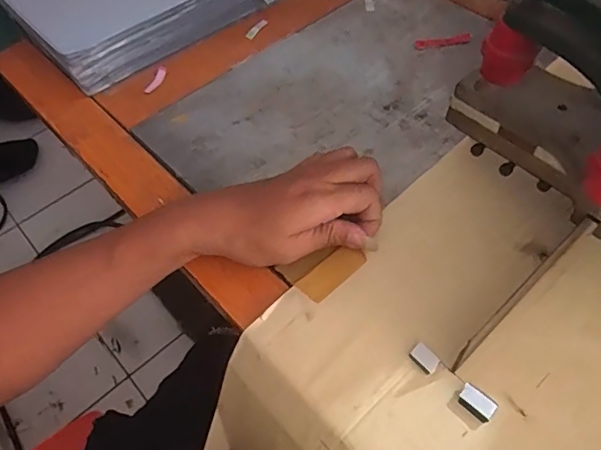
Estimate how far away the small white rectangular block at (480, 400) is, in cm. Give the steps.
Endpoints: (461, 390), (493, 415)
Actual size ≈ 2.7 cm
Size in pixels = √((493 - 461)² + (415 - 390)²) = 41 px
Focal length ≈ 510 px
Depth = focal length · actual size / size in pixels = 510 · 2.7 / 41 = 33.6 cm
